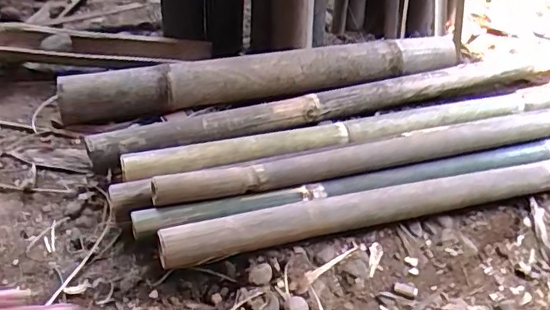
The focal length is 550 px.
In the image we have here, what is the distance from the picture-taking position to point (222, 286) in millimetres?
701

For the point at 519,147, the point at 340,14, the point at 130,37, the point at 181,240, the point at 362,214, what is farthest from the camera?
the point at 340,14

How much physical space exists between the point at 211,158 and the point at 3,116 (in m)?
0.352

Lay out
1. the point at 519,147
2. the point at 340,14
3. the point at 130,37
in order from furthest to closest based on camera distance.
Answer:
the point at 340,14, the point at 130,37, the point at 519,147

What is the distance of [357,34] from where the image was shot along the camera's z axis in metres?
1.233

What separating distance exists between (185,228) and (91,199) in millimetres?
179

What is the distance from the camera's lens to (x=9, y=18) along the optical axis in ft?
3.218

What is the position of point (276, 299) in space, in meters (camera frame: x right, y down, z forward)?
(0.001, 0.183, 0.692)

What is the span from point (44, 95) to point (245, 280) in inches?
18.78

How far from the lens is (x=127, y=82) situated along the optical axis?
87.6cm

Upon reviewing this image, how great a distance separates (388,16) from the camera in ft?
3.437

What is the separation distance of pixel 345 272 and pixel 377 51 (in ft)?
1.482

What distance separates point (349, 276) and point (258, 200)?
0.516 feet

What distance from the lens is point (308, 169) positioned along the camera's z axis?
0.771m

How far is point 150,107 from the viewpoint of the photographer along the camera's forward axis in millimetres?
880

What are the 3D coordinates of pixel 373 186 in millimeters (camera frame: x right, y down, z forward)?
(145, 47, 805)

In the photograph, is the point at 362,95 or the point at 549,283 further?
the point at 362,95

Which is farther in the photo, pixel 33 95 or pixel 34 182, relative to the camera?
pixel 33 95

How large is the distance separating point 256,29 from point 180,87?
1.044 feet

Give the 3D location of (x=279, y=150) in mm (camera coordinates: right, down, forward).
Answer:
(7, -7, 830)

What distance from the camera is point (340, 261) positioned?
736mm

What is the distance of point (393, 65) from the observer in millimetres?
1010

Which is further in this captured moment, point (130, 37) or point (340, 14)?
point (340, 14)
